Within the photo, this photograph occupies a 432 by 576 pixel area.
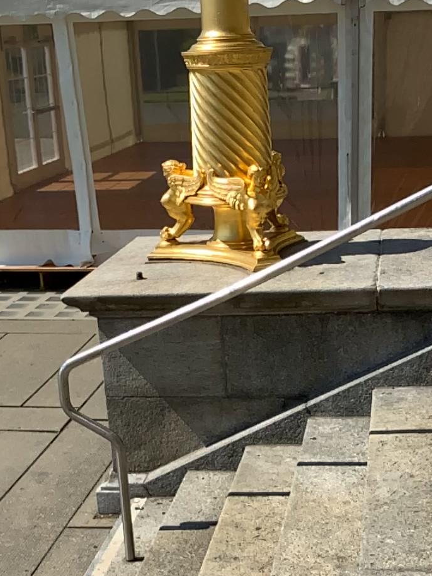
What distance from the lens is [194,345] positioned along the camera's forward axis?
4.73 metres

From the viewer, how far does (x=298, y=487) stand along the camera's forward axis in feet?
13.2

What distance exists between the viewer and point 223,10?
4.84m

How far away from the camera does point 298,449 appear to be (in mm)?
4393

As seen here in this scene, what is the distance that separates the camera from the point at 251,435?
466cm

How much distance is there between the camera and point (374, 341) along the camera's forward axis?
4.56m

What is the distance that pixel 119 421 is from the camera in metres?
4.87
